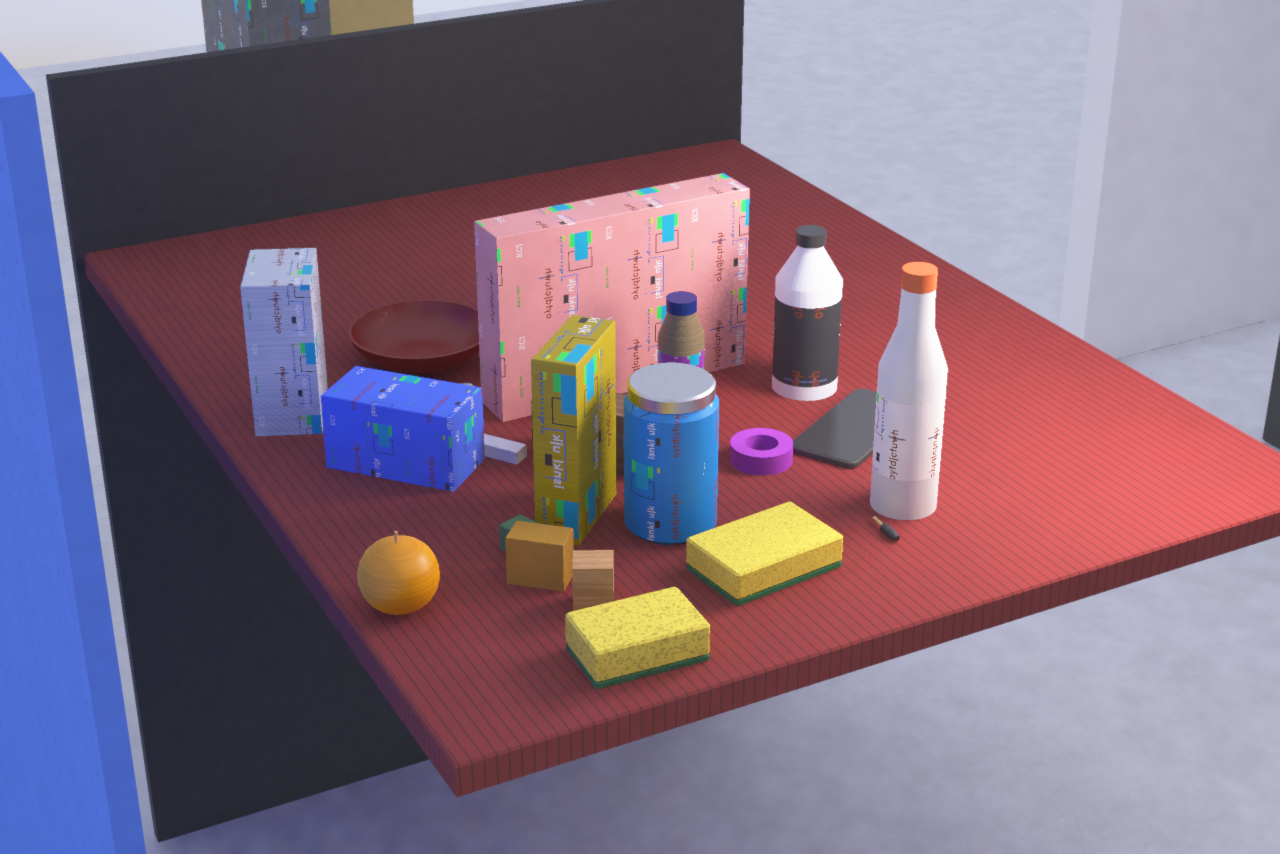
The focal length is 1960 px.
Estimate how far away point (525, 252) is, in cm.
185.4
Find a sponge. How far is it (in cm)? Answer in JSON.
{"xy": [637, 637], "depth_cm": 152.1}
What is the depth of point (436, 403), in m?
1.788
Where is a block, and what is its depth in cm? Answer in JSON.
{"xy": [592, 578], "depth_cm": 159.6}
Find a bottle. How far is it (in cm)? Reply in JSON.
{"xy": [807, 320], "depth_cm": 192.4}
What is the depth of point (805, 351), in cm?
193.9
